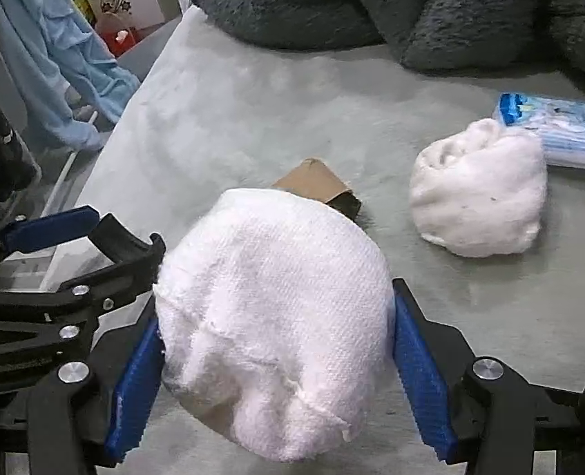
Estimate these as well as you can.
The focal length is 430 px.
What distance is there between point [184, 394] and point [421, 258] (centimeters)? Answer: 13.0 cm or so.
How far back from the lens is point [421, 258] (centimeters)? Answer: I'd estimate 18.8 cm.
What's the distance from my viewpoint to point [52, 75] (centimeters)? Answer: 95.9 cm.
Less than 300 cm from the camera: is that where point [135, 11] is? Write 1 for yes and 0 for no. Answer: 1
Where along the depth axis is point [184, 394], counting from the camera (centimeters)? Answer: Approximately 9.2 cm.
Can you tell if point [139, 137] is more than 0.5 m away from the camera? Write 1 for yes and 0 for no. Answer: 0
